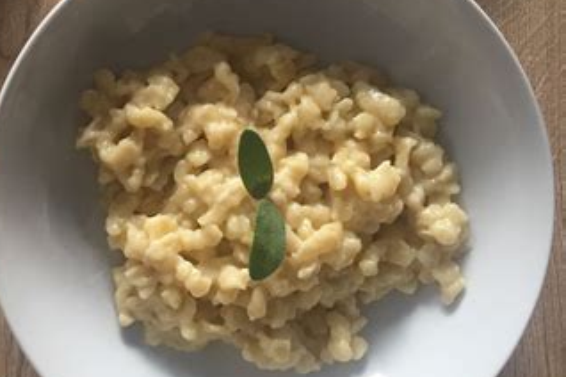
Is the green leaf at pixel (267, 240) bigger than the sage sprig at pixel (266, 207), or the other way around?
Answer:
The sage sprig.
